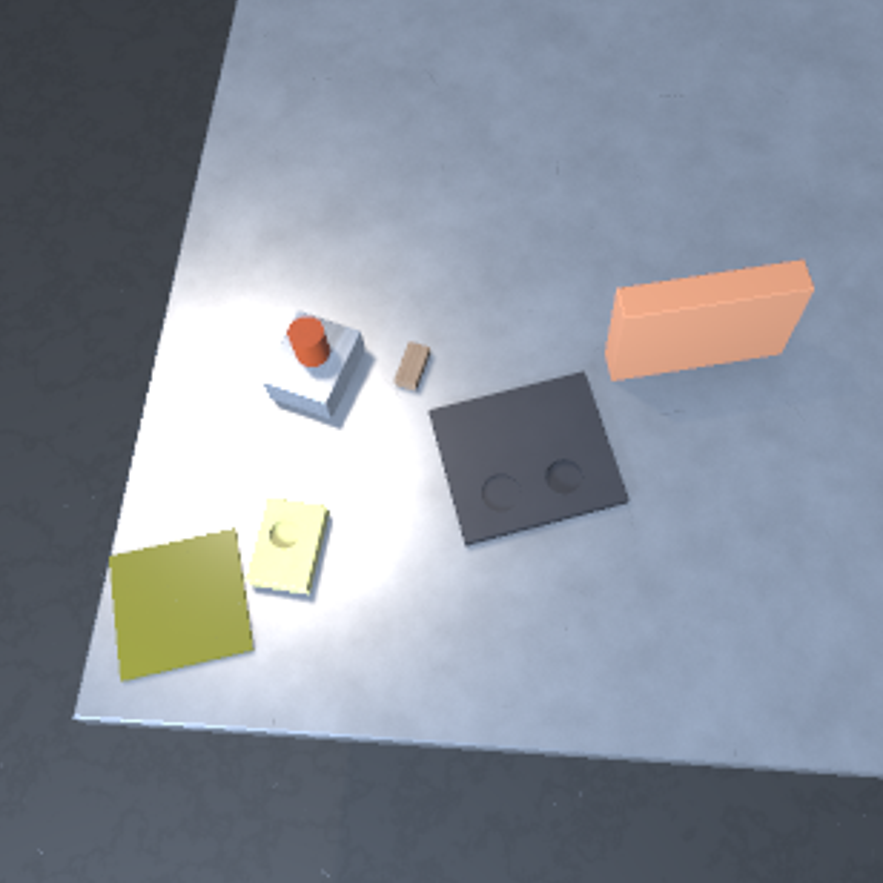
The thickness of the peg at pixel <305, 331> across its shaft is 3.1 centimetres.
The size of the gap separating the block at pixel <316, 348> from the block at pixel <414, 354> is 3.8 centimetres.
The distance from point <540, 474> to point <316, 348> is 21.6 centimetres.
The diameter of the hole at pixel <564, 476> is 3.2 centimetres.
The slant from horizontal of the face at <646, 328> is 88 degrees.
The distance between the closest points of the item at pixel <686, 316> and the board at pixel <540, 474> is 2.2 centimetres.
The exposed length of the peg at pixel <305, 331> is 3.4 centimetres.
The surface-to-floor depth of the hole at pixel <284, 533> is 0.5 centimetres.
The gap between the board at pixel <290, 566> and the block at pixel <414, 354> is 13.0 centimetres.
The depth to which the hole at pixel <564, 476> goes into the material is 0.7 centimetres.
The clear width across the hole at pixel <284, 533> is 2.5 centimetres.
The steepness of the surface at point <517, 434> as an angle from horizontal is 0 degrees.
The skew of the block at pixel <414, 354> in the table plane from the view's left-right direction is 72 degrees.
